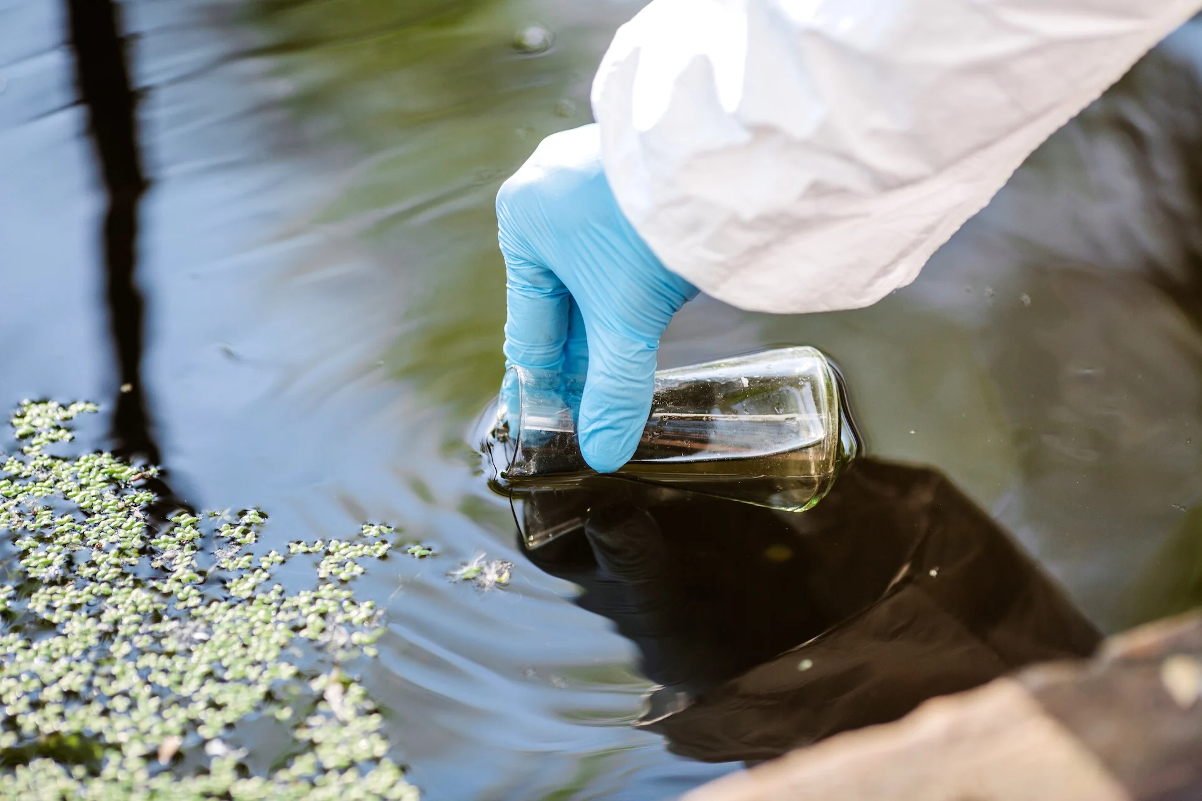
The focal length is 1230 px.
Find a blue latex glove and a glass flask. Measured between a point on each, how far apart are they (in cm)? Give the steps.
Blue latex glove: pixel (583, 291), depth ≈ 41.4 cm
Glass flask: pixel (685, 430), depth ≈ 44.1 cm
Offset across the image ≈ 6.0 cm
Depth offset = 44.1 − 41.4 = 2.7 cm
Distance = √(offset across the image² + depth offset²) = √(6.0² + 2.7²) = 6.6 cm
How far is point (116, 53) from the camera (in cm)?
57.8
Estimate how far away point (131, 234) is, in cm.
51.1
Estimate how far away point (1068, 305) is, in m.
0.49
